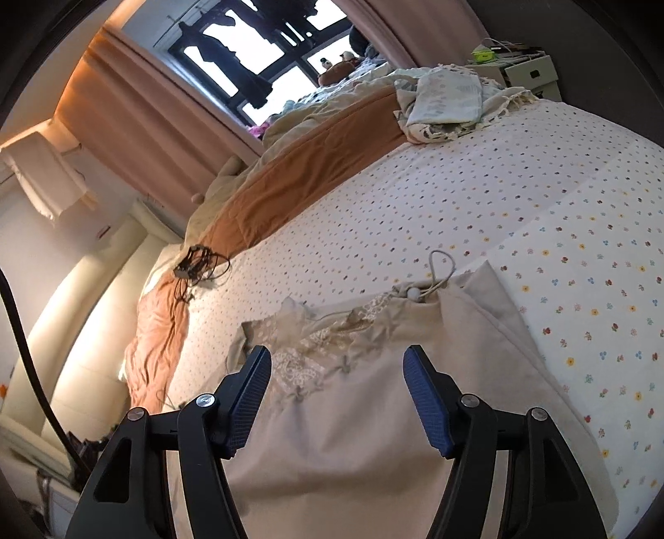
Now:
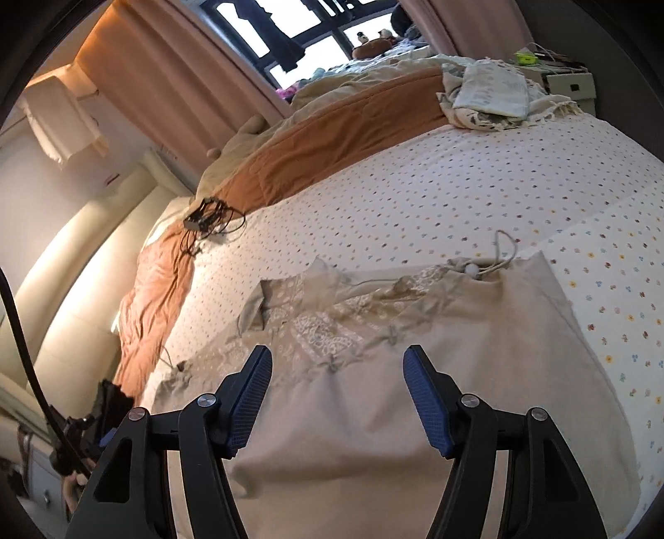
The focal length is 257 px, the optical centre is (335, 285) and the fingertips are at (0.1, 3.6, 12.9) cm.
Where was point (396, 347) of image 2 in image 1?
[350, 375]
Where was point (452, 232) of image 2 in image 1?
[405, 255]
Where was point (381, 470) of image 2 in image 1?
[334, 486]
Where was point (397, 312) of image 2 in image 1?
[351, 342]
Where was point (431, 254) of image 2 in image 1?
[385, 281]
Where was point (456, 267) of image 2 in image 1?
[399, 293]
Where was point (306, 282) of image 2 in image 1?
[279, 321]
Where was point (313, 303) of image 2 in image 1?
[286, 340]
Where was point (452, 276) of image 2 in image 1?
[396, 302]
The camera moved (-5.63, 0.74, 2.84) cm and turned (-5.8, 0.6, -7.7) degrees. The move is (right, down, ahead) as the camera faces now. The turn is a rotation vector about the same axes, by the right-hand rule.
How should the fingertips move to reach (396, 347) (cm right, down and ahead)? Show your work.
In image 1: (350, 375)
Lens distortion: small
Corrected for the turn = (350, 375) rotated by (5.8, -0.6, 7.7) degrees = (337, 348)
Disparity in x = 337 − 396 = -59 px
Pixels from centre = 337 − 335 = 2 px
Depth = (focal length × move right − pixels from centre × move ahead) / disparity = (257 × (-5.63) − 2 × 2.84) / (-59) = (-1446.91 − 5.68) / (-59) = -1452.59 / (-59) = 24.6 cm
Right of the camera ≈ 6.1 cm
Down from the camera ≈ 6.2 cm
Offset = (right, down, depth) − fingertips = (6.1, 6.2, 24.6) − (0.1, 3.6, 12.9) = (6.0, 2.6, 11.7) cm
Would closing now pinch that exact spot? no
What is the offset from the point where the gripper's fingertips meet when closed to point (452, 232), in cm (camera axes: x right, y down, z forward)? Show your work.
In image 1: (405, 255)
Lens distortion: too large to triangulate
Depth ≈ 31.9 cm
Right of the camera ≈ 15.9 cm
Down from the camera ≈ -7.2 cm
Offset = (right, down, depth) − fingertips = (15.9, -7.2, 31.9) − (0.1, 3.6, 12.9) = (15.8, -10.8, 19.0) cm
Would closing now pinch that exact spot? no
